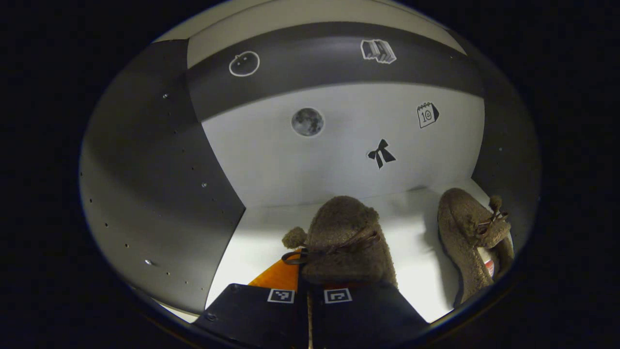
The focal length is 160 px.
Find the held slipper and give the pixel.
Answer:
[344, 242]

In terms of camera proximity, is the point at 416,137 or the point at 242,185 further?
the point at 242,185

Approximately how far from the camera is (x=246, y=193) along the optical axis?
0.859 ft

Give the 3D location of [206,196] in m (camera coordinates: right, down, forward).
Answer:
(-0.150, 0.033, 0.186)

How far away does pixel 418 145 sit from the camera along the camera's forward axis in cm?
18.7

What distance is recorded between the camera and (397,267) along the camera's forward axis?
0.451 ft

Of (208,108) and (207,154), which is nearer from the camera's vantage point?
(208,108)

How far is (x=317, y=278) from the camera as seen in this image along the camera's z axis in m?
0.085

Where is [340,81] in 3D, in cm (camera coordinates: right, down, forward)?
(3.6, -12.7, 14.8)

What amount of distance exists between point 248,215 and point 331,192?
16.3 centimetres

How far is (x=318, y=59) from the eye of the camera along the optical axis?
131mm

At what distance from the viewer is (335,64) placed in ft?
0.441

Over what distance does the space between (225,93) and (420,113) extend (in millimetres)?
268

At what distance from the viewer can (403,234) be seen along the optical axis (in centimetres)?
17.9

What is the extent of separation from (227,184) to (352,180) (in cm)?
20.9

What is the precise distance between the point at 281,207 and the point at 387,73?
29.4 centimetres

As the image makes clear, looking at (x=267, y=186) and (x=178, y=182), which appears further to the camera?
(x=267, y=186)

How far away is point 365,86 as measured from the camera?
0.486 ft
